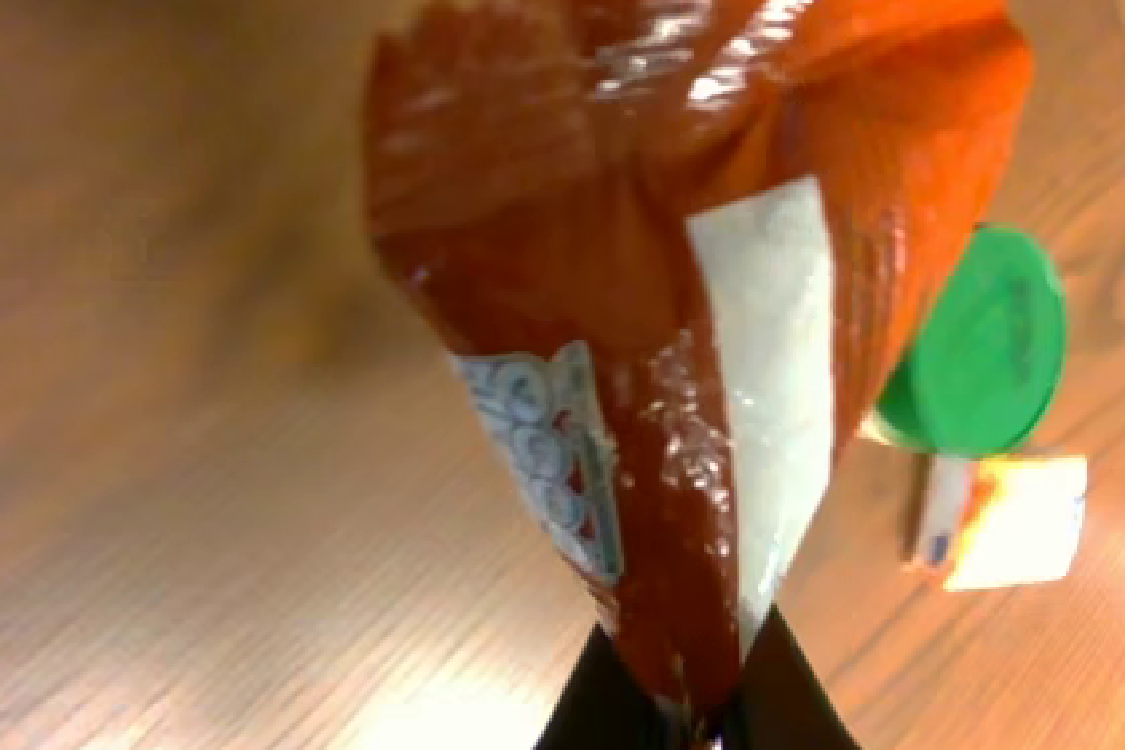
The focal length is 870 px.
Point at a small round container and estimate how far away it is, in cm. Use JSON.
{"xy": [962, 405], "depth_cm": 24.6}
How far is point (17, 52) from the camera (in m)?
0.20
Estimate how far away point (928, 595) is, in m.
0.37
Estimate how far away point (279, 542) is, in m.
0.23
